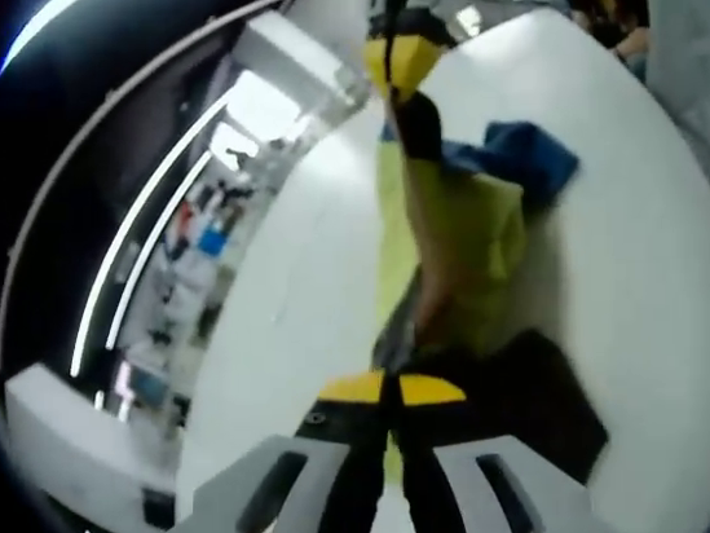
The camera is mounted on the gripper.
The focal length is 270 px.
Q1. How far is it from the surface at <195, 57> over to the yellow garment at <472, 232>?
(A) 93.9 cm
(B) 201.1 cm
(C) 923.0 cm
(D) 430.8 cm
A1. D

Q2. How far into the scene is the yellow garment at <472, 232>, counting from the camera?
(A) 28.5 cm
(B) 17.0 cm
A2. B

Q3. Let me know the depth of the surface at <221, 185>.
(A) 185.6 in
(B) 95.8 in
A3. A

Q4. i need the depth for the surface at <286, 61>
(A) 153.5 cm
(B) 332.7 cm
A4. B

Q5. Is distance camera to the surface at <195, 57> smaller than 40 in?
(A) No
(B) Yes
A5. A

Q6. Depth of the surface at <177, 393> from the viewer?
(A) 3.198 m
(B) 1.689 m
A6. B

